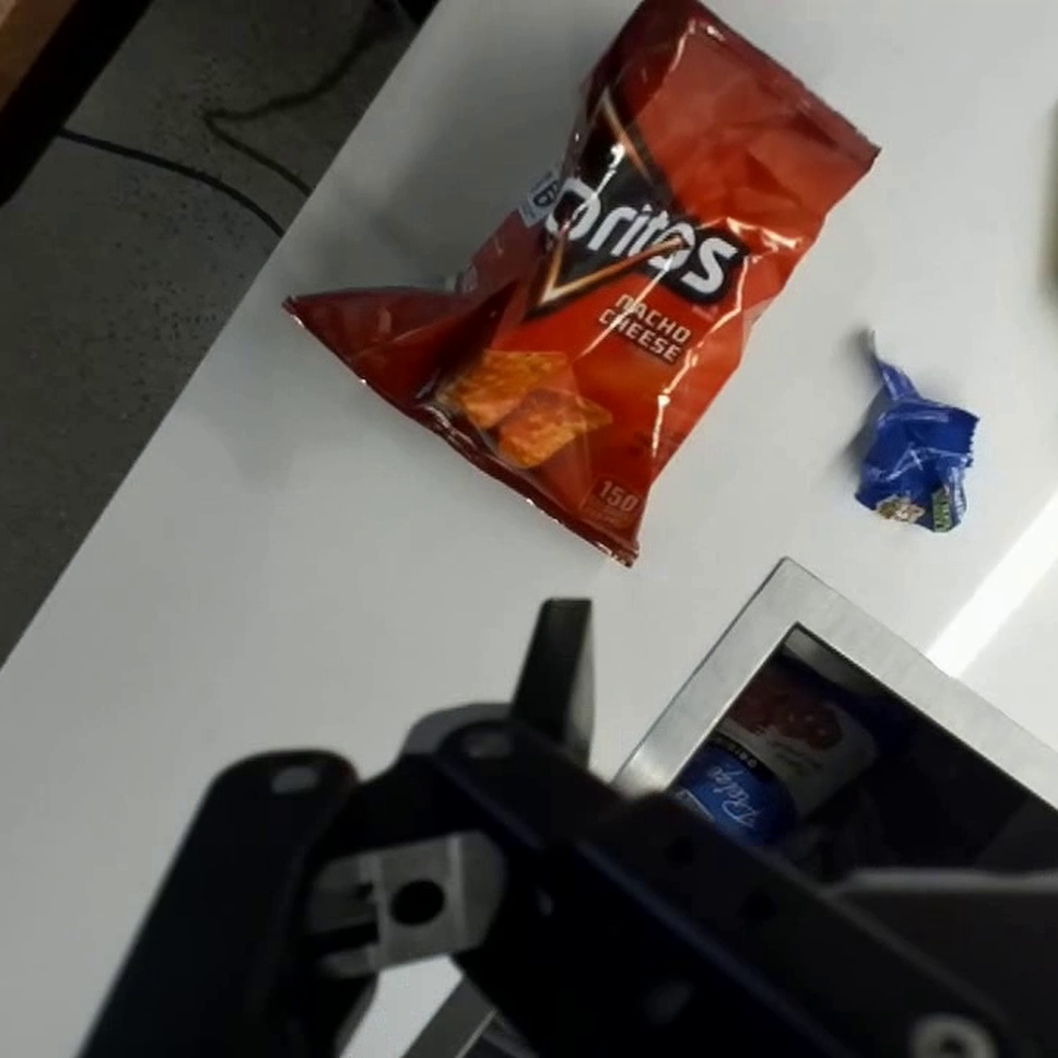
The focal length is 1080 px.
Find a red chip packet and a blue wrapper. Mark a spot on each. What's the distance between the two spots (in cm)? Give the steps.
Red chip packet: pixel (560, 365), depth ≈ 31.3 cm
Blue wrapper: pixel (920, 453), depth ≈ 37.0 cm
Gap in the image plane ≈ 11.9 cm
Depth gap = 37.0 − 31.3 = 5.7 cm
Total distance = √(gap in the image plane² + depth gap²) = √(11.9² + 5.7²) = 13.2 cm
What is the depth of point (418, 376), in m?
0.320
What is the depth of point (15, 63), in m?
0.414
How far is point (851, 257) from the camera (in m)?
0.363
